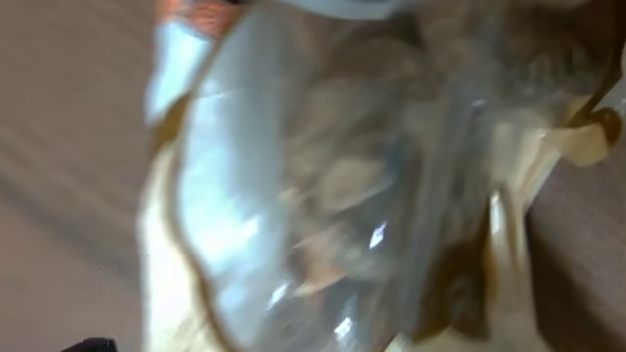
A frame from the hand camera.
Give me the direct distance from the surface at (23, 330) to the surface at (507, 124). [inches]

6.9 in

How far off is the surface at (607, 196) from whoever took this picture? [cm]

13.2 cm

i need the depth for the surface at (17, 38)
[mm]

162 mm

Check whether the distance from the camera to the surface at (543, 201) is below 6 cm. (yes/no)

no

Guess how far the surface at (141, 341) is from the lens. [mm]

182 mm

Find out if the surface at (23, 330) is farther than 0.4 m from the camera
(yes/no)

no

